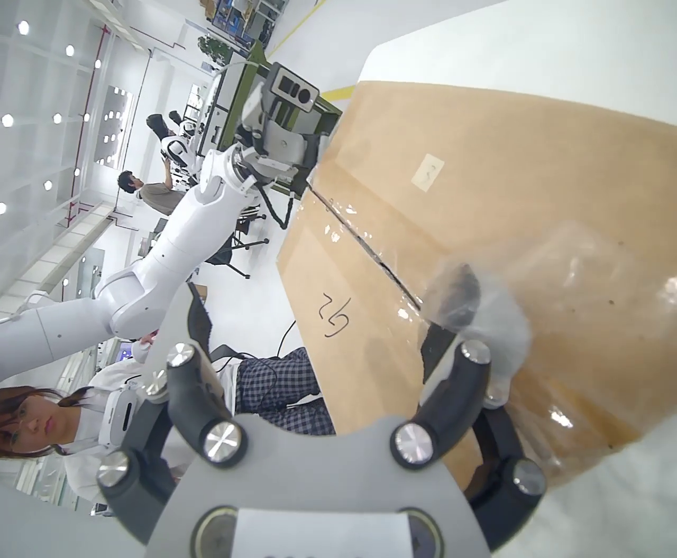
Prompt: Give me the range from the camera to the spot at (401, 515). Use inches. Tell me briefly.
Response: From the viewpoint of this photo, the spot at (401, 515) is 1.8 inches away.

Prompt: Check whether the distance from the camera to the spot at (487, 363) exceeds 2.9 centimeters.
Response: yes

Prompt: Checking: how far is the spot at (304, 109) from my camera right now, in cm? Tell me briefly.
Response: From the viewpoint of this photo, the spot at (304, 109) is 34.5 centimeters away.

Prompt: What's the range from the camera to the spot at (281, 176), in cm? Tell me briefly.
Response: The camera is separated from the spot at (281, 176) by 33.2 centimeters.

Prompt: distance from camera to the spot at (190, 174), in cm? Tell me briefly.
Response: From the viewpoint of this photo, the spot at (190, 174) is 262.7 centimeters away.

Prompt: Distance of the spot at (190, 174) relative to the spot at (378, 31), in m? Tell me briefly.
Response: The straight-line distance between the spot at (378, 31) and the spot at (190, 174) is 2.164 meters.

